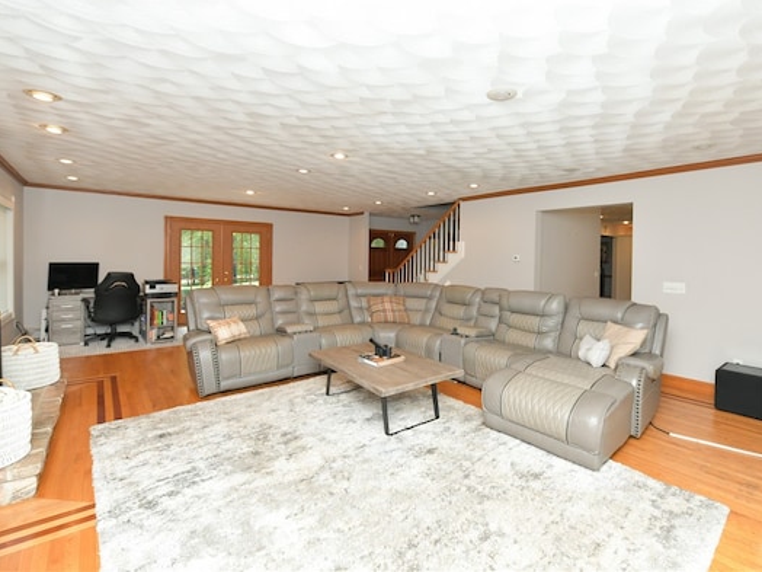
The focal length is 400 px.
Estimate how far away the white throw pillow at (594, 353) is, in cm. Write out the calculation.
Endpoints: (578, 347), (609, 356)
Actual span ≈ 29.0 cm
Span in pixels = √((609 − 578)² + (356 − 347)²) = 32 px
Depth = focal length × actual span ÷ span in pixels = 400 × 29.0 ÷ 32 = 362.5 cm
